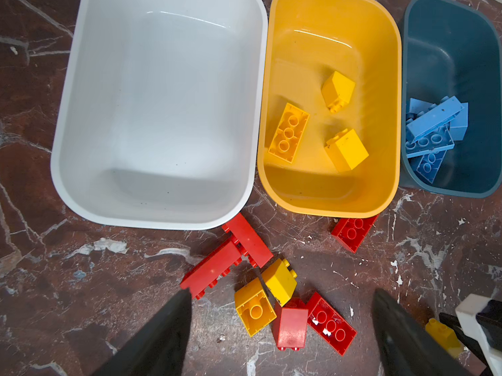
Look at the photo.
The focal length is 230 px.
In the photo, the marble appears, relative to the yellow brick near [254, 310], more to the left.
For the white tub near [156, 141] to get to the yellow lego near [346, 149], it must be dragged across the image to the right.
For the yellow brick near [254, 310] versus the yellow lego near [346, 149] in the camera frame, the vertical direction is down.
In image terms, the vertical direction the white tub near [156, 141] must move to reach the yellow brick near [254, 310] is down.
